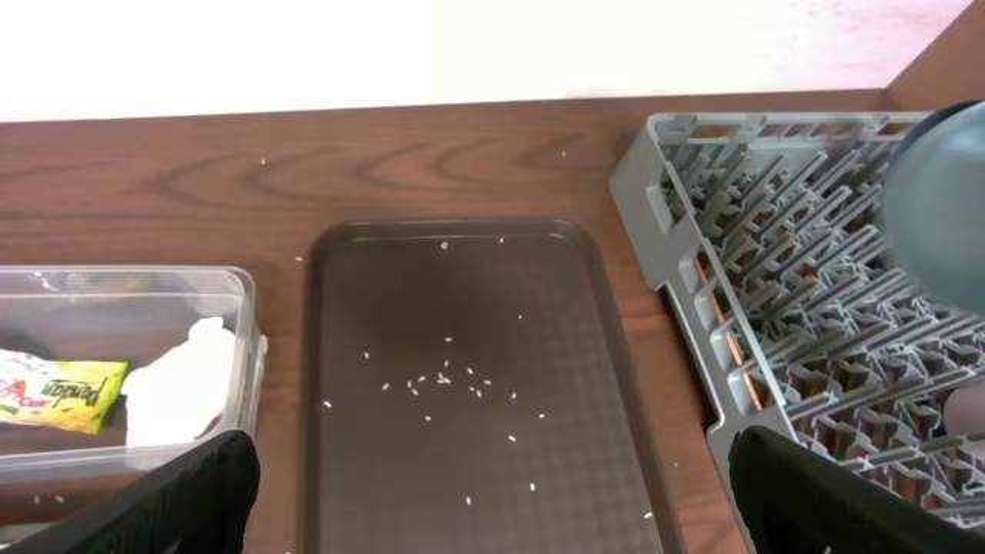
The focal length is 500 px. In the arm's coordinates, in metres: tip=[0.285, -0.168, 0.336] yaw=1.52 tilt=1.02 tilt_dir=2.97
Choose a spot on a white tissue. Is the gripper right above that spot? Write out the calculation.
White tissue: at (176, 391)
Going straight down, the gripper lands at: (403, 551)
Error right in the image ≈ -0.185 m
Error up in the image ≈ 0.103 m
Image right, in the arm's axes = (cos(yaw), sin(yaw)) = (cos(1.52), sin(1.52)) = (0.051, 0.999)
Image up, in the arm's axes = (-sin(yaw), cos(yaw)) = (-0.999, 0.051)
Move = error right × image right + error up × image up = -0.185 × (0.051, 0.999) + 0.103 × (-0.999, 0.051) = (-0.112, -0.180) m
New position = tip + move = (0.285, -0.168) + (-0.112, -0.180) = (0.173, -0.348) m
Distance to move = √((-0.112)² + (-0.180)²) = 0.212 m
Lined up (within 0.02 m)? 0.212 ≥ 0.02, so no
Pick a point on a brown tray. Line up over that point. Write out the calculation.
Brown tray: at (504, 293)
Going straight down, the gripper lands at: (403, 551)
Error right in the image ≈ 0.076 m
Error up in the image ≈ 0.233 m
Image right, in the arm's axes = (cos(yaw), sin(yaw)) = (cos(1.52), sin(1.52)) = (0.051, 0.999)
Image up, in the arm's axes = (-sin(yaw), cos(yaw)) = (-0.999, 0.051)
Move = error right × image right + error up × image up = 0.076 × (0.051, 0.999) + 0.233 × (-0.999, 0.051) = (-0.229, 0.088) m
New position = tip + move = (0.285, -0.168) + (-0.229, 0.088) = (0.056, -0.080) m
Distance to move = √((-0.229)² + 0.088²) = 0.245 m
Lined up before the move (within 0.02 m)? 0.245 ≥ 0.02, so no
